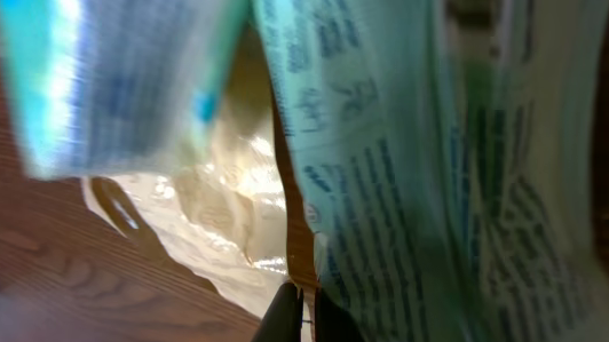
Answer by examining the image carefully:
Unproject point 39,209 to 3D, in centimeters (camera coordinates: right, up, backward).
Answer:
(-17.4, -2.5, -24.9)

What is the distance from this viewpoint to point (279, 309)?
78 millimetres

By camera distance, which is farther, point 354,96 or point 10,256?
point 10,256

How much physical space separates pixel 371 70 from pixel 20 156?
0.260 meters

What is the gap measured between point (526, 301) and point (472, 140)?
0.034 m

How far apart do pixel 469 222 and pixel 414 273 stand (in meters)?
0.015

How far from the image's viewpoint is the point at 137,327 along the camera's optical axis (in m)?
0.224

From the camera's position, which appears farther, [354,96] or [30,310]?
[30,310]

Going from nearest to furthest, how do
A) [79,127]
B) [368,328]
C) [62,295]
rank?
[79,127]
[368,328]
[62,295]

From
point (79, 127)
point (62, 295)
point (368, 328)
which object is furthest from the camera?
point (62, 295)

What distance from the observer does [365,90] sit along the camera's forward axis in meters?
0.061

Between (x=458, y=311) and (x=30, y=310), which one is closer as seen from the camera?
(x=458, y=311)

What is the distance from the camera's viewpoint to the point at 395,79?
0.061 metres

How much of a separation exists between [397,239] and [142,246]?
0.513ft

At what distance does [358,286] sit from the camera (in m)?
0.075

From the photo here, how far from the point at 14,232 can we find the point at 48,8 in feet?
1.025

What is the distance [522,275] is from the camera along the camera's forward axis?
0.070 metres

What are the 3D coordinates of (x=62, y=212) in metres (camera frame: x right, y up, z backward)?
(-0.147, -0.025, -0.231)

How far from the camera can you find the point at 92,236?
0.218 meters

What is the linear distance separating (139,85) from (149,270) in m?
0.159

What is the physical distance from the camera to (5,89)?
21.9cm

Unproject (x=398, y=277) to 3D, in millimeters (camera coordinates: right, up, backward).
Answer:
(19, -21, -73)

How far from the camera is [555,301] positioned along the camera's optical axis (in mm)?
71
